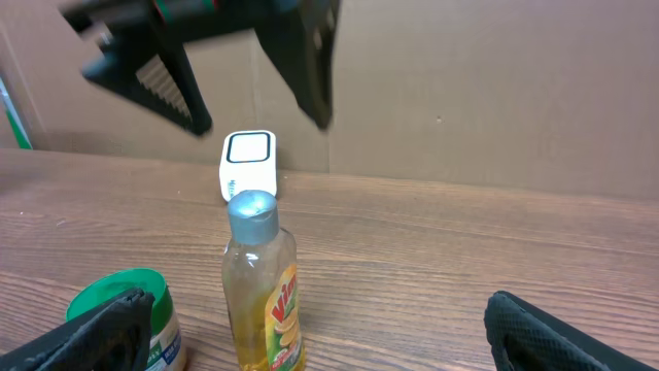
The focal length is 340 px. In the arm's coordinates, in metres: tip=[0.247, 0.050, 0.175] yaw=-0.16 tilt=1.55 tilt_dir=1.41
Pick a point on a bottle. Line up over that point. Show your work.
Bottle: at (259, 263)
Going straight down, the gripper lands: below the image
Offset right in the image ≈ -0.043 m
Offset up in the image ≈ 0.098 m
Image right, in the arm's axes = (cos(yaw), sin(yaw)) = (cos(-0.16), sin(-0.16)) = (0.987, -0.159)
Image up, in the arm's axes = (-sin(yaw), cos(yaw)) = (0.159, 0.987)
Move = offset right · image right + offset up · image up = -0.043 · (0.987, -0.159) + 0.098 · (0.159, 0.987) = (-0.027, 0.104) m
New position = tip + move = (0.247, 0.050) + (-0.027, 0.104) = (0.220, 0.154) m
Distance to move = √((-0.027)² + 0.104²) = 0.107 m
Already lined up (within 0.02 m)? 0.107 ≥ 0.02, so no
